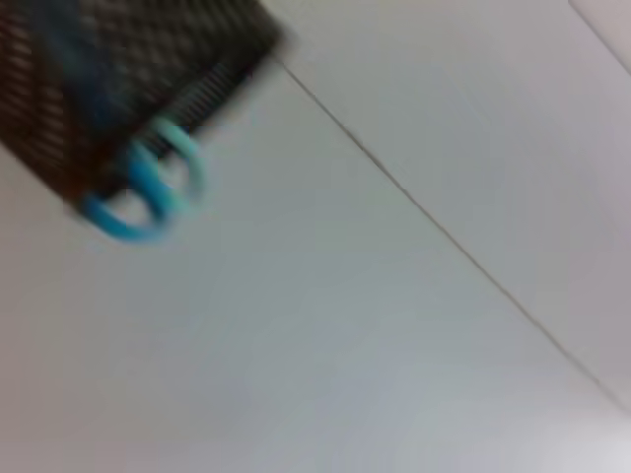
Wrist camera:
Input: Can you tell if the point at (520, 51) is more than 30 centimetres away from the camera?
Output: Yes
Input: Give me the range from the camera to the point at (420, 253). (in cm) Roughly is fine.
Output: 47 centimetres
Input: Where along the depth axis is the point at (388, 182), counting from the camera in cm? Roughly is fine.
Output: 48 centimetres
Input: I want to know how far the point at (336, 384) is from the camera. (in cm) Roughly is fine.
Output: 39 centimetres
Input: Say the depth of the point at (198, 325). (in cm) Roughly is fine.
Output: 35 centimetres
